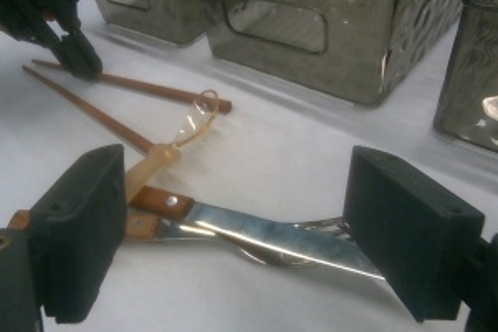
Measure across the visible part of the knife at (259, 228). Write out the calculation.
Actual size ≈ 1.3 cm
Endpoints: (255, 244), (262, 219)
Size in pixels = sqrt((262 - 255)^2 + (244 - 219)^2) = 26 px
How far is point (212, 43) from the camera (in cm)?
30.2
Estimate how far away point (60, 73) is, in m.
0.356
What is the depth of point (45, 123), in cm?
30.2
